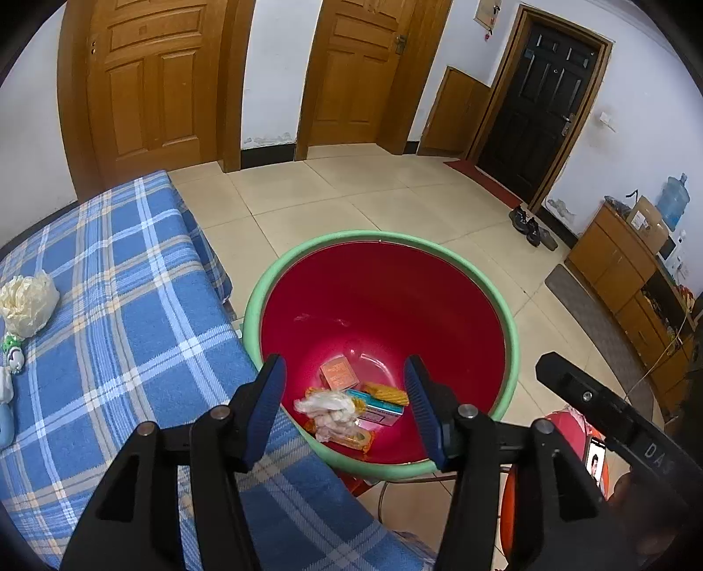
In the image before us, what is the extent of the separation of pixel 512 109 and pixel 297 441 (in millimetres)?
3007

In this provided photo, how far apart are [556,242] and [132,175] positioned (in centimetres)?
295.0

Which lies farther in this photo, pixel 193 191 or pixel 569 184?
pixel 569 184

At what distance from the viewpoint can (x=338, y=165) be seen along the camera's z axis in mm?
1619

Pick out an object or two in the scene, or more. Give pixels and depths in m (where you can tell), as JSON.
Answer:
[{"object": "crumpled paper ball", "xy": [327, 406]}, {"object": "red basin", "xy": [484, 281], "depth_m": 0.256}]

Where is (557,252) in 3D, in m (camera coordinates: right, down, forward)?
(1.647, -0.299, 1.641)

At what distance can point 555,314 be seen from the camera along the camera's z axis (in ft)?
3.75

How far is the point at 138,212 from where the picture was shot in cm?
21.1

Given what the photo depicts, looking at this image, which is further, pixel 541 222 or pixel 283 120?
pixel 541 222

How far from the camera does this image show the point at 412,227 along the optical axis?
1.32 meters

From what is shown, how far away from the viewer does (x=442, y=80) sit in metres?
1.57

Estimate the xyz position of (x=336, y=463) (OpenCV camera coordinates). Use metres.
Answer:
(-0.008, 0.113, 0.152)

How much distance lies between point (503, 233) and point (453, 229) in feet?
1.51

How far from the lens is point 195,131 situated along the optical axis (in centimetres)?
119.3

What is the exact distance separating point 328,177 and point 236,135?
594mm

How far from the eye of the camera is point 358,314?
389mm

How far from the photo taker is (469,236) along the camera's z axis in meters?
1.40

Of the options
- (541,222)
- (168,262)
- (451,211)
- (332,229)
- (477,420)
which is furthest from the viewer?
(541,222)
